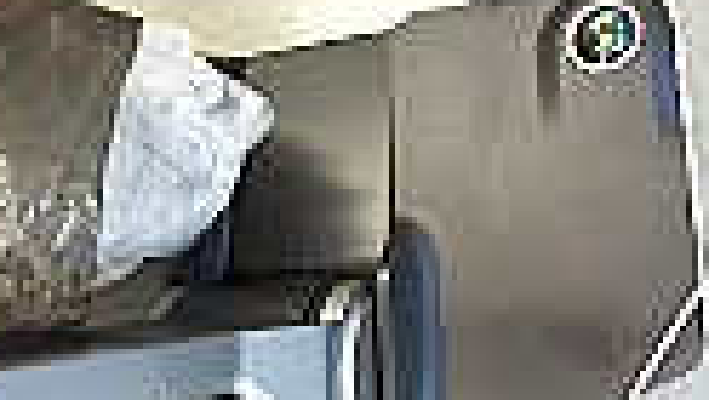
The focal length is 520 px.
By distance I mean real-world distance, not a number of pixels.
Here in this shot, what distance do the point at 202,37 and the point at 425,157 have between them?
58.3 centimetres

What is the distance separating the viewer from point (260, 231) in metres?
0.52

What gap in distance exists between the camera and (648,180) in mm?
360

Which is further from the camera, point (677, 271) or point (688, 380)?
point (688, 380)

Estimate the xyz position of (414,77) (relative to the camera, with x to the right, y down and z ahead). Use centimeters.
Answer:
(5.2, -10.5, 44.6)

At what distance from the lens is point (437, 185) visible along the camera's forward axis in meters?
0.42

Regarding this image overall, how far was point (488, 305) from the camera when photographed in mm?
380

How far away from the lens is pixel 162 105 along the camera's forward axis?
14.30 inches

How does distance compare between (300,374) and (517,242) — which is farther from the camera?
(517,242)

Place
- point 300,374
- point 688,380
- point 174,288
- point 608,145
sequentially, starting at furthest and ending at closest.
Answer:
point 688,380 → point 174,288 → point 608,145 → point 300,374

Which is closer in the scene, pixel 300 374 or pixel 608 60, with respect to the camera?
pixel 300 374

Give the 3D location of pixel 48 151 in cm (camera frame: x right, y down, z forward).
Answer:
(-17.2, -2.7, 30.8)

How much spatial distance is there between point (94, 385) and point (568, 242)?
0.31m

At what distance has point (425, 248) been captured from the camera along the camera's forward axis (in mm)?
398

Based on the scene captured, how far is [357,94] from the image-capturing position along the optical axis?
521mm

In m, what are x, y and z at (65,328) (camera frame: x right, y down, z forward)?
(-0.168, 0.076, 0.312)

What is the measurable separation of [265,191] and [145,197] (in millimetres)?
179

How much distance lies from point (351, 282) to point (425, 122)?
0.15 m

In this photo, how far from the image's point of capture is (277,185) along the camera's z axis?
1.724 feet

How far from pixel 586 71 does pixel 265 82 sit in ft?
1.07

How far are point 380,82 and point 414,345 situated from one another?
0.26 m

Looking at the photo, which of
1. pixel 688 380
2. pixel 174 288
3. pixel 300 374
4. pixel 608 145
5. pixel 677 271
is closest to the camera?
pixel 300 374

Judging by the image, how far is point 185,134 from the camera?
379 mm
